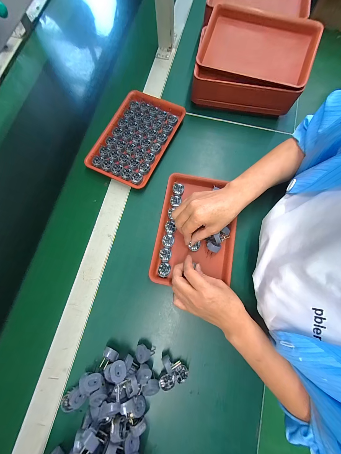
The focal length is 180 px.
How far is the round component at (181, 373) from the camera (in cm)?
32.0
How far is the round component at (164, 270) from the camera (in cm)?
35.9
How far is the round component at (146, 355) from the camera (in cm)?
32.9
